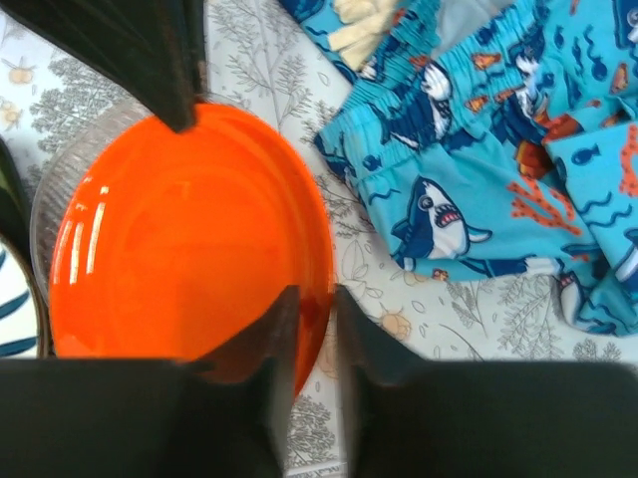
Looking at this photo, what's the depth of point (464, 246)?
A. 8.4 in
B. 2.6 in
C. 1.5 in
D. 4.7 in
A.
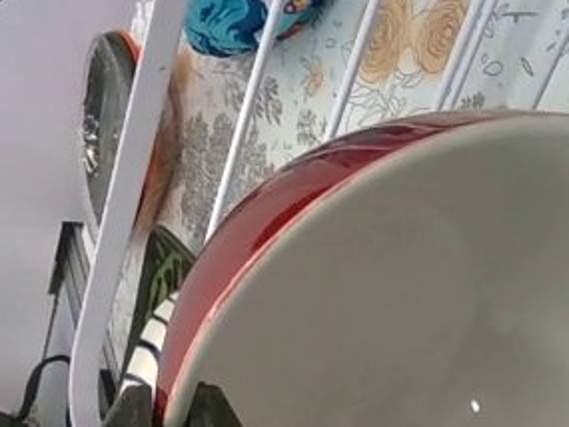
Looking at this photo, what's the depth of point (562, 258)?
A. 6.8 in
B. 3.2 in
A.
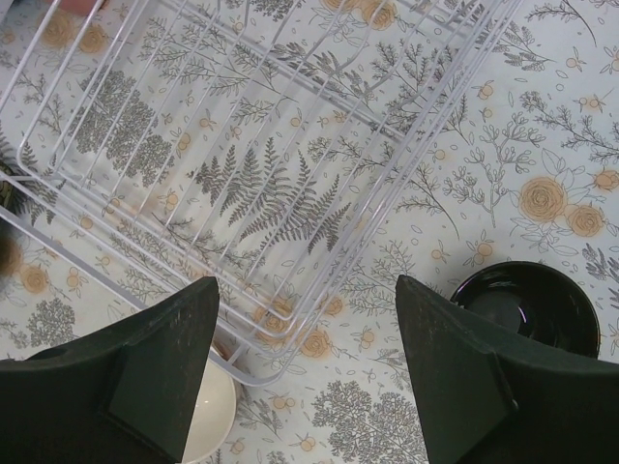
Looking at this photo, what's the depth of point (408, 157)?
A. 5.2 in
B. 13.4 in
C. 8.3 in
B.
